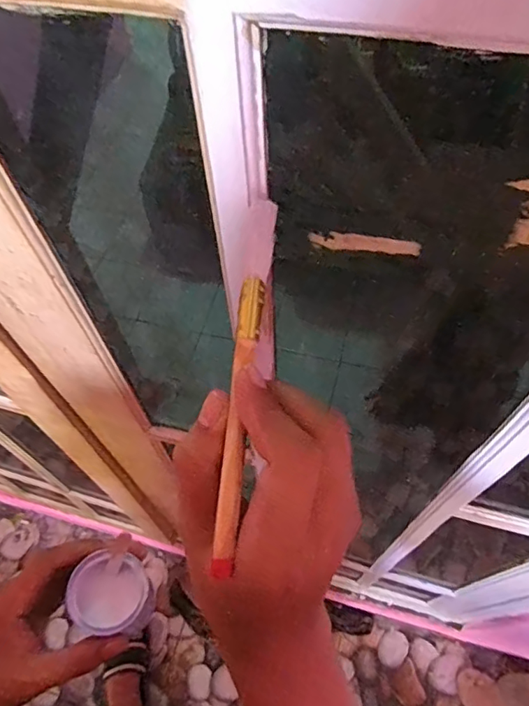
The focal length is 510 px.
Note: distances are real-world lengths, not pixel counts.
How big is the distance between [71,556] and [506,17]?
38.9 cm

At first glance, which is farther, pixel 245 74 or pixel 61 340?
pixel 61 340

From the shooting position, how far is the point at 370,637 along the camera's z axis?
1.259 metres

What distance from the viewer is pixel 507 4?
16.2 centimetres

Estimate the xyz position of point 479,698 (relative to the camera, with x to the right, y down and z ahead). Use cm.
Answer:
(50.2, 82.0, 117.4)

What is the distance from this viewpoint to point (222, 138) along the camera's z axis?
8.78 inches

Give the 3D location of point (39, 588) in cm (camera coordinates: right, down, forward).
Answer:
(-16.4, 17.3, 35.0)

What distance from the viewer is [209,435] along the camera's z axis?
0.706ft

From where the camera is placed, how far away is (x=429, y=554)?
135.3 cm

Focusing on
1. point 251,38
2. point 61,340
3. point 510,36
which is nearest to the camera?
point 510,36

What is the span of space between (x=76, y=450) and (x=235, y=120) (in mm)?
580

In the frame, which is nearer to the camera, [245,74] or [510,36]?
[510,36]

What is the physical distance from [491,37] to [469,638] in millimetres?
1293

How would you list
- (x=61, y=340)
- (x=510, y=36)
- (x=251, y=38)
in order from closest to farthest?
(x=510, y=36) → (x=251, y=38) → (x=61, y=340)

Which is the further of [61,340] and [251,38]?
[61,340]

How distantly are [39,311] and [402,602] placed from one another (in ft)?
3.587

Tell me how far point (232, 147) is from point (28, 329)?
30.3cm

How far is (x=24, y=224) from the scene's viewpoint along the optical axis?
321mm

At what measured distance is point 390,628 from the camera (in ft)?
4.221

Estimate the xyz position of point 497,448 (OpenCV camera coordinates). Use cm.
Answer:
(17.8, 7.6, 39.8)

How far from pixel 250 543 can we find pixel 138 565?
0.675 feet

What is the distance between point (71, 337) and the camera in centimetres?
43.7

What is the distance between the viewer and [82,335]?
0.432 m
